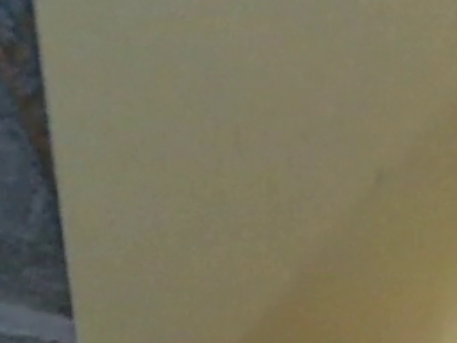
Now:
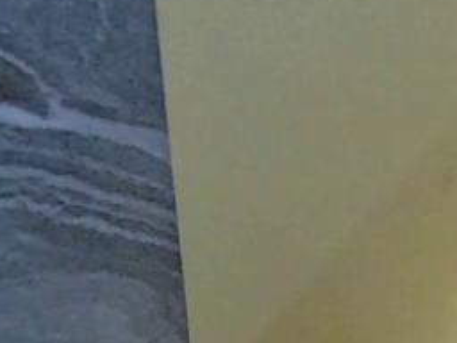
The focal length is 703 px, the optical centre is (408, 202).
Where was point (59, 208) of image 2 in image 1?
out of view
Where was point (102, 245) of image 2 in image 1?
out of view
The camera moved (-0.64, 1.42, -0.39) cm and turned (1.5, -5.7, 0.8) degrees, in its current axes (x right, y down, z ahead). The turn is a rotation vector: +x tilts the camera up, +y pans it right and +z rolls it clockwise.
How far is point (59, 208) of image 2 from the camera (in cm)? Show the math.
In image 1: out of view, so can't triangulate
Depth by eye ≈ 5.5 cm
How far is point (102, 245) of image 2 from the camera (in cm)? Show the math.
In image 1: out of view, so can't triangulate
Depth by eye ≈ 5.9 cm
